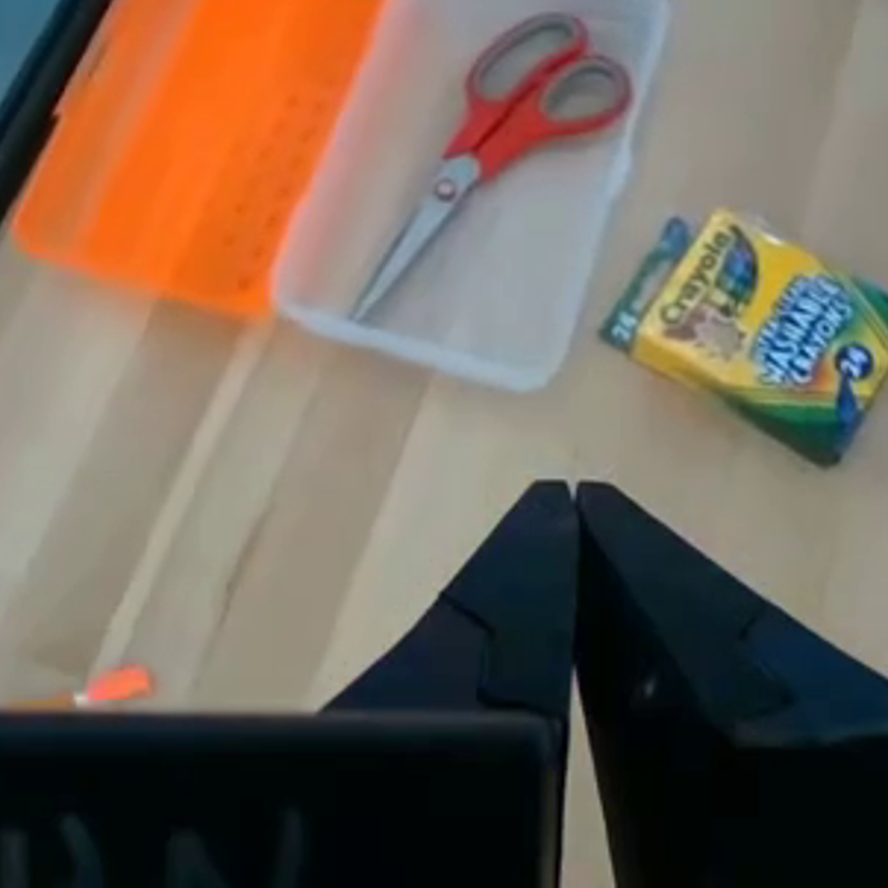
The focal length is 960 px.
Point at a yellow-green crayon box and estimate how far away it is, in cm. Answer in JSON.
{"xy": [742, 316], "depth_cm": 40.1}
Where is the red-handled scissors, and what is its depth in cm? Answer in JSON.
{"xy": [545, 92], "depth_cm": 47.0}
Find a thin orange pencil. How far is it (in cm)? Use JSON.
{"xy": [127, 683], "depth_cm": 40.2}
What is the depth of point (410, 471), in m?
0.422
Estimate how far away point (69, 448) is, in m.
0.440
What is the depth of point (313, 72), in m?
0.496
